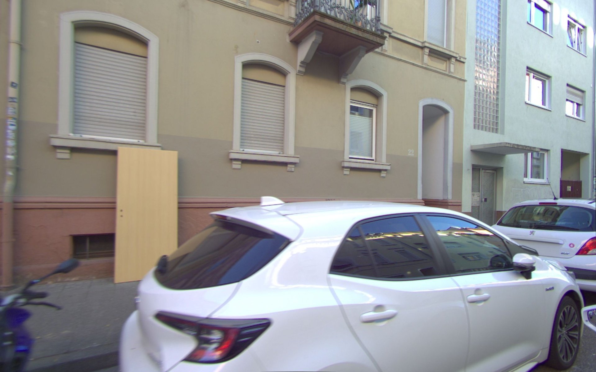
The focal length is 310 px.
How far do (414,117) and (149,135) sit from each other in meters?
6.44

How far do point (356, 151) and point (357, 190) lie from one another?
98 cm

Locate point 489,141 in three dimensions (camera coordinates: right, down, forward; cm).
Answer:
(546, -129, 881)

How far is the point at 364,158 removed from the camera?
24.8 ft

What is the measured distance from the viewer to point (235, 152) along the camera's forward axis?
5.61m

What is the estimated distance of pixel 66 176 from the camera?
4.46 m

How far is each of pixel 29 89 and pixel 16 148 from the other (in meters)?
0.81

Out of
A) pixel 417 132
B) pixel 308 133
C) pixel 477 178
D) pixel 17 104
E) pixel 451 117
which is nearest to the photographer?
pixel 17 104

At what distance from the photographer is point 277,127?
634 centimetres

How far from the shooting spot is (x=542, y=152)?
1209 cm

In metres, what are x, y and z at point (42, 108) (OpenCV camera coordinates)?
(-3.64, -1.08, 4.31)

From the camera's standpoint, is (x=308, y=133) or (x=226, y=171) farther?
(x=308, y=133)

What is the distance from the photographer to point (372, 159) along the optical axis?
7681mm

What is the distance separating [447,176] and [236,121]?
638cm

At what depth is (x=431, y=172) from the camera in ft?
30.4

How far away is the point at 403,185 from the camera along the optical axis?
26.2 ft

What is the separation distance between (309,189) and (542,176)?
35.6ft

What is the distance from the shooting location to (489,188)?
10.4m

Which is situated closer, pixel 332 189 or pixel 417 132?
pixel 332 189

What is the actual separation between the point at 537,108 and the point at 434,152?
5798 millimetres

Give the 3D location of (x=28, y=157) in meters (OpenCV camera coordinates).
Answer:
(-3.78, -0.41, 4.24)

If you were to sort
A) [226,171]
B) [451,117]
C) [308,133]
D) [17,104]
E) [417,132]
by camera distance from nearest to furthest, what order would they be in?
[17,104] → [226,171] → [308,133] → [417,132] → [451,117]
